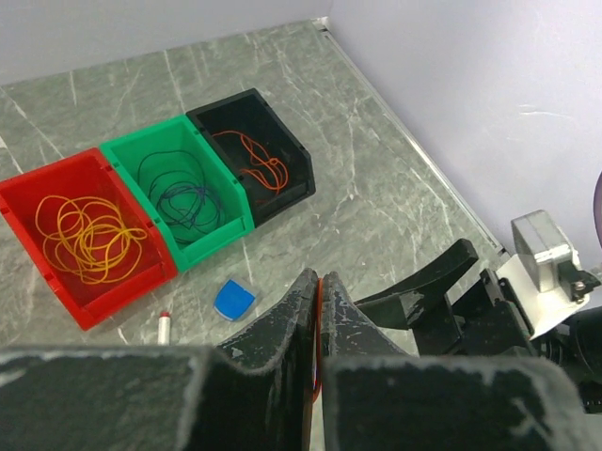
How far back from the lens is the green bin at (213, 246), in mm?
553 mm
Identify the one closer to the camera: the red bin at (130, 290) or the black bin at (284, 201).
the red bin
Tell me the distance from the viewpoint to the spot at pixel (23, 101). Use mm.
604 mm
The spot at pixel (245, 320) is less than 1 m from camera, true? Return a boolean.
true
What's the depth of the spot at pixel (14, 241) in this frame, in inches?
20.6 in
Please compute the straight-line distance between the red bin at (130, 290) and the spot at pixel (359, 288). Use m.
0.322 m
